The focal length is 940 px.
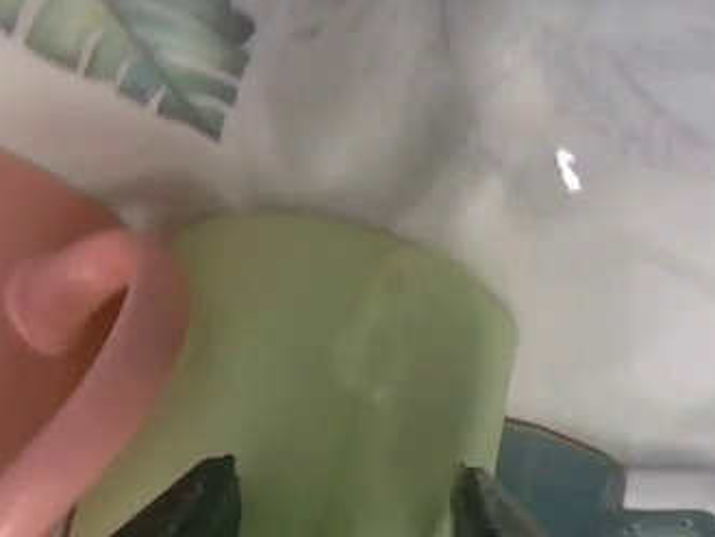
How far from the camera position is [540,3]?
11.9 centimetres

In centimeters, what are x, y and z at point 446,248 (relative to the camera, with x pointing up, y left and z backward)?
(0.4, -1.7, -17.7)

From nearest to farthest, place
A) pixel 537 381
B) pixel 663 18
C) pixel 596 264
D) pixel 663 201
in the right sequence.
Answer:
1. pixel 663 18
2. pixel 663 201
3. pixel 596 264
4. pixel 537 381

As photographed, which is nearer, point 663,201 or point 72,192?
point 663,201

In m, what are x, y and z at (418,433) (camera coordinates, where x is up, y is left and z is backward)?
(-0.028, -0.010, -0.156)

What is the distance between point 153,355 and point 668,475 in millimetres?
165

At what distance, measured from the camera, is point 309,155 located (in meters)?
0.160

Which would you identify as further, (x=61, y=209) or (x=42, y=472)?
(x=61, y=209)

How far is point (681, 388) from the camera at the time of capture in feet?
0.679

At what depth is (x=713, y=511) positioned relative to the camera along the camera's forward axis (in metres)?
0.279

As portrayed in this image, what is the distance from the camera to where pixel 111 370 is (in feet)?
0.509

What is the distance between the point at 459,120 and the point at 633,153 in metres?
0.027

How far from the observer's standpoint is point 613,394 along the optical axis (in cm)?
21.8

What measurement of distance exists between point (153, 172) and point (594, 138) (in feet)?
0.271

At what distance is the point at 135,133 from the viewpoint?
16.8cm

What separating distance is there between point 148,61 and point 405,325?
6.0cm

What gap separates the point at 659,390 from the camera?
0.211m

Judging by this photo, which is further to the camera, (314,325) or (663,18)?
(314,325)

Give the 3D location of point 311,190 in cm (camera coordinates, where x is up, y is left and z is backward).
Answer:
(1.4, 0.8, -16.9)

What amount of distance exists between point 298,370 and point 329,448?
0.014m

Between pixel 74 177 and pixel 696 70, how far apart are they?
118 mm

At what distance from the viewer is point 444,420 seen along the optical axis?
6.28 inches

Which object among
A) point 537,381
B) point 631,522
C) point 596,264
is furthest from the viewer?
point 631,522
